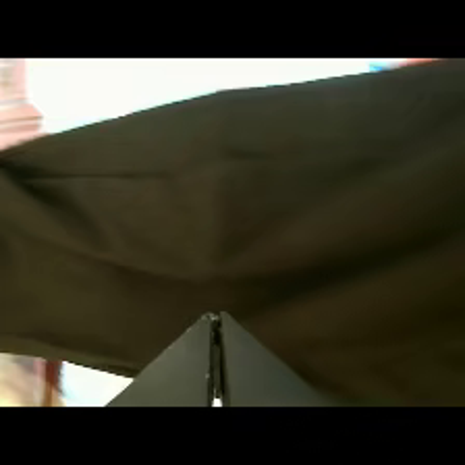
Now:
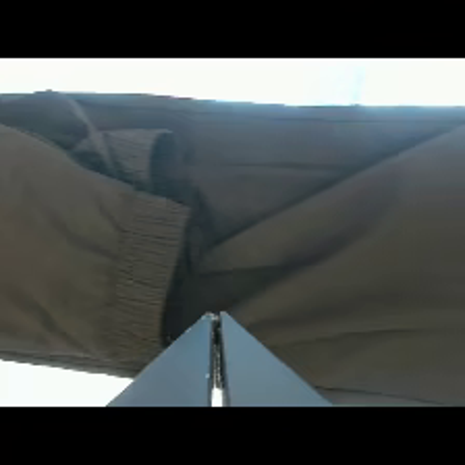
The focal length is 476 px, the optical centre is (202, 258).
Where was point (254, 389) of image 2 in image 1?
moved
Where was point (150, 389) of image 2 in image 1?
on the gripper
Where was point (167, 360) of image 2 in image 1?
on the gripper
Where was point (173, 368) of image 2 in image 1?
on the gripper
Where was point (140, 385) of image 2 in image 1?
on the gripper
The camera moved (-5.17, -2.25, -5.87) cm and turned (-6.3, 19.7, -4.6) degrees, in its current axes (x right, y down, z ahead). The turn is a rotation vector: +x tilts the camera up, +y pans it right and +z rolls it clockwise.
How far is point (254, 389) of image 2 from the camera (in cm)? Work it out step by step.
Match in image 1: it moved, so can't triangulate
Estimated depth ≈ 11.0 cm
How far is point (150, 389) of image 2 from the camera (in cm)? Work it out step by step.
Match in image 1: it moves with the camera, so can't triangulate
Estimated depth ≈ 10.9 cm
